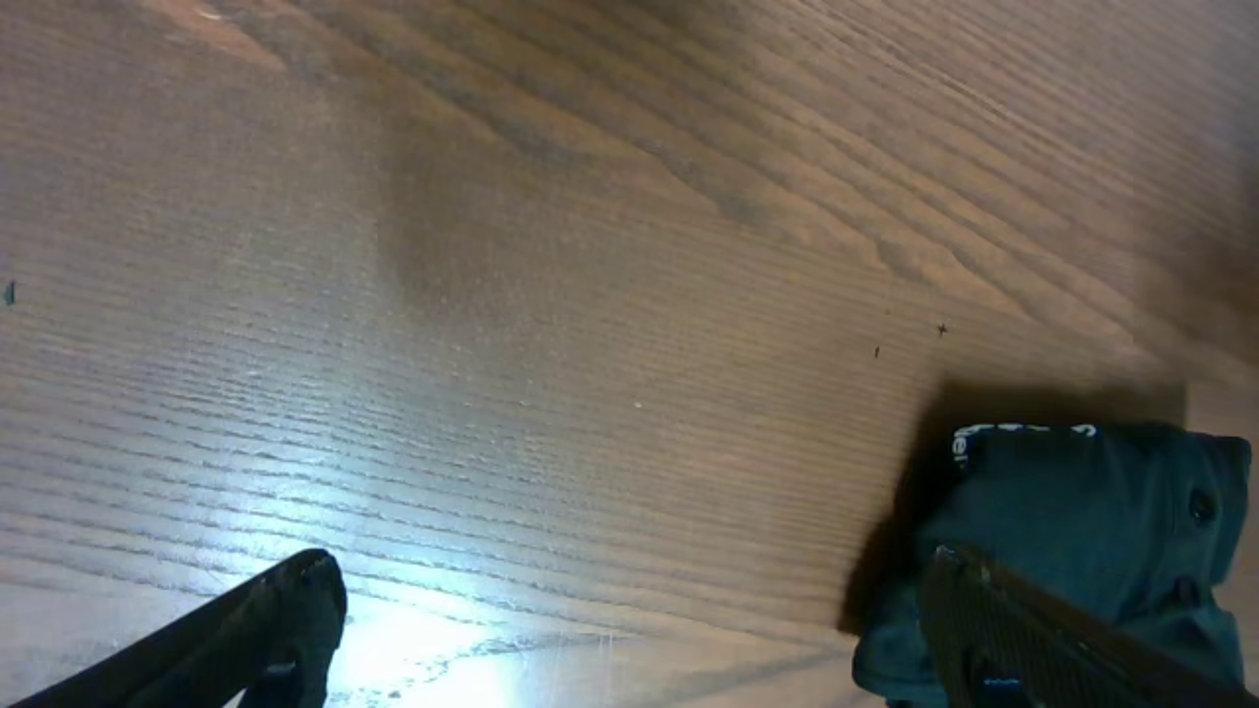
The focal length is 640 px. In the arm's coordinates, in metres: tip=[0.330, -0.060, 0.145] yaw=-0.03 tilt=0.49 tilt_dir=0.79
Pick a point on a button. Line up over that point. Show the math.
Button: at (1200, 502)
Going straight down, the gripper lands at: (492, 401)
Offset right in the picture ~ 0.324 m
Offset up in the picture ~ -0.056 m
Picture right, in the arm's axes = (cos(yaw), sin(yaw)) = (cos(-0.03), sin(-0.03)) = (1.000, -0.030)
Picture up, in the arm's axes = (-sin(yaw), cos(yaw)) = (0.030, 1.000)
Move = offset right * picture right + offset up * picture up = 0.324 * (1.000, -0.030) + (-0.056) * (0.030, 1.000) = (0.322, -0.066) m
Goal = tip + move = (0.330, -0.060) + (0.322, -0.066) = (0.652, -0.126) m
Length of the move = sqrt(0.322**2 + (-0.066)**2) = 0.329 m
Lined up before the move (within 0.02 m)? 0.329 >= 0.02, so no
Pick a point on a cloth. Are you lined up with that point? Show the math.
Cloth: at (1098, 504)
Going straight down, the gripper lands at: (492, 401)
Offset right in the picture ~ 0.273 m
Offset up in the picture ~ -0.056 m
Picture right, in the arm's axes = (cos(yaw), sin(yaw)) = (cos(-0.03), sin(-0.03)) = (1.000, -0.030)
Picture up, in the arm's axes = (-sin(yaw), cos(yaw)) = (0.030, 1.000)
Move = offset right * picture right + offset up * picture up = 0.273 * (1.000, -0.030) + (-0.056) * (0.030, 1.000) = (0.271, -0.064) m
Goal = tip + move = (0.330, -0.060) + (0.271, -0.064) = (0.601, -0.124) m
Length of the move = sqrt(0.271**2 + (-0.064)**2) = 0.278 m
Lined up (within 0.02 m)? 0.278 >= 0.02, so no
